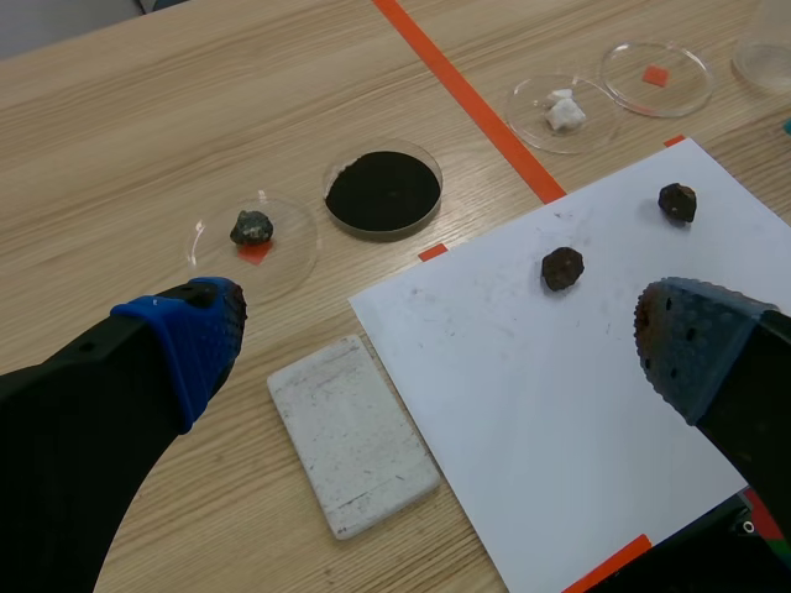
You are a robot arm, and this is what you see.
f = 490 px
If the robot kept only the left half of the image, would the orange square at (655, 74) still be visible?
Options: yes | no
no
Pulling the orange square toward the side edge of the photo it's farthest from: left or right?
Options: left | right
left
